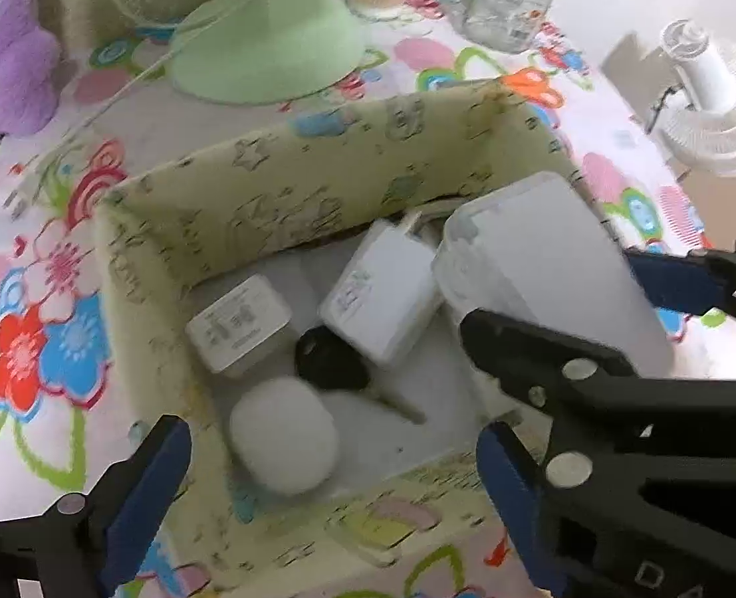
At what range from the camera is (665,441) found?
0.188 ft

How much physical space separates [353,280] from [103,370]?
0.492ft

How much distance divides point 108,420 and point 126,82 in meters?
0.276

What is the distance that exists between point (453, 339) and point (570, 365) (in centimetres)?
14.4

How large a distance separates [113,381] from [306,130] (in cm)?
16.8

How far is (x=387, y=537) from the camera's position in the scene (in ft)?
0.349

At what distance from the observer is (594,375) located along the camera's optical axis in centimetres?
7.0

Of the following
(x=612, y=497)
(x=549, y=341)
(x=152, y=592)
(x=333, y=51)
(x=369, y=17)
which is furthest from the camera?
(x=369, y=17)

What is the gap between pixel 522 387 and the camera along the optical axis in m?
0.087

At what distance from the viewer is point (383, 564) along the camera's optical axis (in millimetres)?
97

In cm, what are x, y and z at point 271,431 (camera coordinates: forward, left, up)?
(17.2, 4.3, -5.9)

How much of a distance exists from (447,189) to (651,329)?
139 mm

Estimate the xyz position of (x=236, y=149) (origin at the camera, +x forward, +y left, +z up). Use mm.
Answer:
(139, 48, 56)

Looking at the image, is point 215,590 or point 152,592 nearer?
point 215,590

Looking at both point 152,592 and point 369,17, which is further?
point 369,17

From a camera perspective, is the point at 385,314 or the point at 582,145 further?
the point at 582,145

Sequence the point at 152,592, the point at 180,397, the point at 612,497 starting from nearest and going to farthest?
1. the point at 612,497
2. the point at 180,397
3. the point at 152,592

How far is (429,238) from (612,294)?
0.116 metres

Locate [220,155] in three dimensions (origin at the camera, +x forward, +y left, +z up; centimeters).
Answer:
(13.8, 5.4, 5.4)

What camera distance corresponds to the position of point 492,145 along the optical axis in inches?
7.57

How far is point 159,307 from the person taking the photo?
14.4 centimetres

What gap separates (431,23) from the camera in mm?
337

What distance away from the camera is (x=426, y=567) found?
0.182 m
